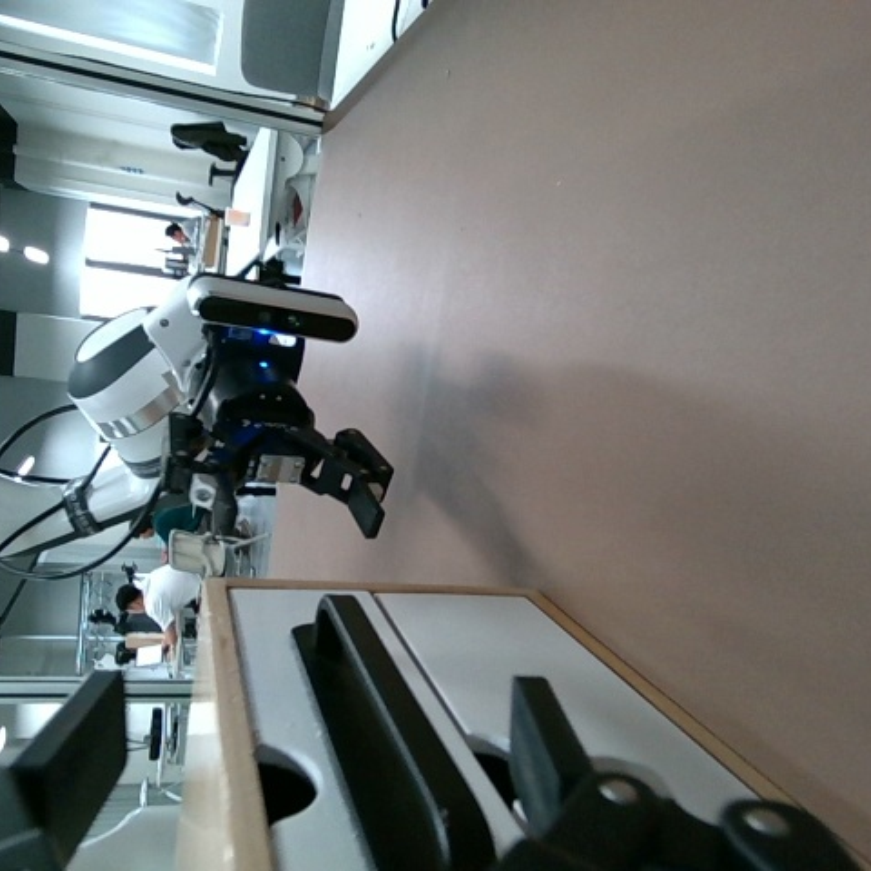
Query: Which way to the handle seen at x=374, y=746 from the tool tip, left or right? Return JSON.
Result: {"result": "right"}
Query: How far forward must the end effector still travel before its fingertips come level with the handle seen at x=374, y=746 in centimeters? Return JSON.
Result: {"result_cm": 5.5}
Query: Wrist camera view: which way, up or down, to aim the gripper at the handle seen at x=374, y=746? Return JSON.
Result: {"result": "down"}
